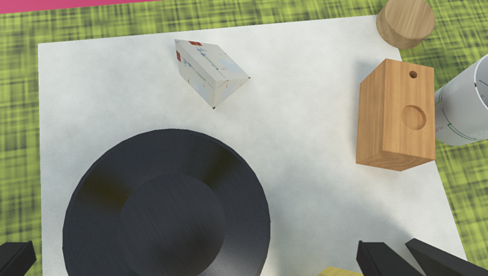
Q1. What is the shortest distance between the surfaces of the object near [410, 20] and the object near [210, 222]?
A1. 19.1 cm.

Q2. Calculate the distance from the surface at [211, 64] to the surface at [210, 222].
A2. 12.3 cm.

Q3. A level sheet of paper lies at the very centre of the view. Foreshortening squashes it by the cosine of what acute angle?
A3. 17 deg.

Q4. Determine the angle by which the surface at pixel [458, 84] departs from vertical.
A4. 3 deg.

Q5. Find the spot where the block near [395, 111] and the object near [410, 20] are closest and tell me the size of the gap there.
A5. 4.5 cm.

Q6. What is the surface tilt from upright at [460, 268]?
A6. 0 deg.

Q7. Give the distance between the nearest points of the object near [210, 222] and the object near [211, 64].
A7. 3.0 cm.

